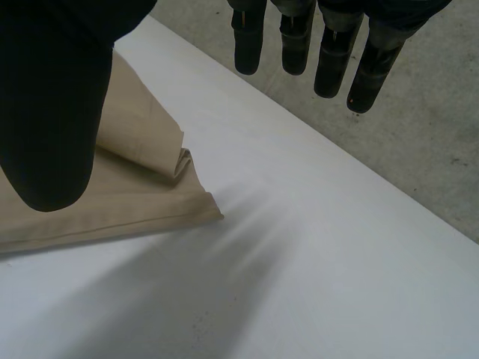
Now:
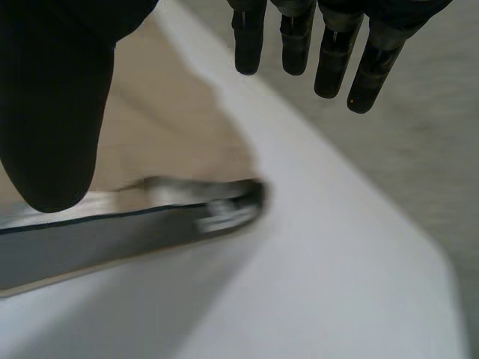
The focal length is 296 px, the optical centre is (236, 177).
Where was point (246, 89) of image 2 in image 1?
[266, 113]
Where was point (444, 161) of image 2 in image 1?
out of view
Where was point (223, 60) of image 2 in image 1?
[237, 88]
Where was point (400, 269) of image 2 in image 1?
out of view
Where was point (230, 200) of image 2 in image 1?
moved
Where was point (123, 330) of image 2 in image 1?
out of view
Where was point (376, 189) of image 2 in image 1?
[423, 208]
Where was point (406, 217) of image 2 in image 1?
[464, 236]
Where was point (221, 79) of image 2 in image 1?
[238, 105]
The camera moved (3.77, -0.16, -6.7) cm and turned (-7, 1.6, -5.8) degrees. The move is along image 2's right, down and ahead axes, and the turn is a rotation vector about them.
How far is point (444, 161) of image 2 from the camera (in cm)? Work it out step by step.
Match in image 1: out of view, so can't triangulate
Depth ≈ 60.9 cm
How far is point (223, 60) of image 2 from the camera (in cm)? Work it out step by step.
Match in image 1: (237, 88)
Lens distortion: small
With the camera's turn undone = (237, 88) rotated by (7, -1.6, 5.8) degrees = (240, 47)
Parallax in x = 240 - 223 = 17 px
Pixels from centre = 240 - 236 = 4 px
Depth = (focal length * move right - pixels from centre * move ahead) / parallax = (296 * 3.77 - 4 * (-6.7)) / 17 = (1115.92 - (-26.8)) / 17 = 1142.72 / 17 = 67.2 cm
